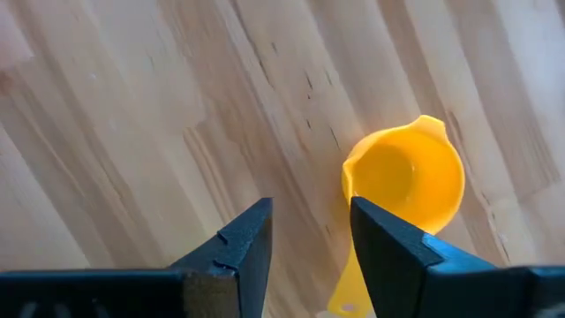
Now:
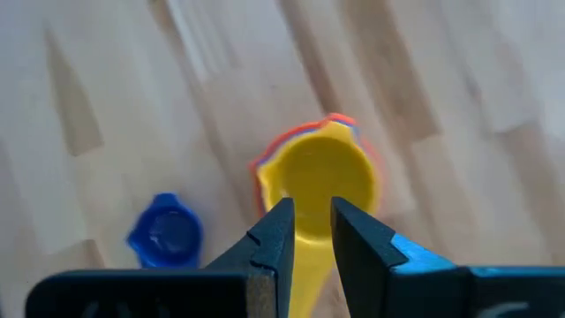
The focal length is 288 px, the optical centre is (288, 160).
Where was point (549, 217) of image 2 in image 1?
[208, 60]
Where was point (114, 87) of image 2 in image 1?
out of view
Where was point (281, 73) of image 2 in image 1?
out of view
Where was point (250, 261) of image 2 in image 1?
on the gripper
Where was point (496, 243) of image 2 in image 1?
[145, 97]
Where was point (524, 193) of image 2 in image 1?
[174, 31]
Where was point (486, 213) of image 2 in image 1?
[128, 59]
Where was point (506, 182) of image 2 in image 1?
[149, 17]
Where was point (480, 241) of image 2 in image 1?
[124, 96]
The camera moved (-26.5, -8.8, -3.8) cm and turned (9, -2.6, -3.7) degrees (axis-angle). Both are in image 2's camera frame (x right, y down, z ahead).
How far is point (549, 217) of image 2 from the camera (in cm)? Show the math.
Match in image 1: (208, 60)
Lens distortion: small
With the camera's turn undone = (208, 60) rotated by (-9, 2.6, 3.7) degrees = (230, 105)
Parallax in x = 230 - 549 = -319 px
Pixels from centre = 230 - 288 = -58 px
Depth = (focal length * move right - pixels from centre * move ahead) / parallax = (288 * (-26.5) - (-58) * (-3.8)) / (-319) = (-7632 - 220.4) / (-319) = -7852.4 / (-319) = 24.6 cm
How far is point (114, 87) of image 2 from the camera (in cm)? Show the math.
Match in image 1: out of view, so can't triangulate
Depth ≈ 24.5 cm
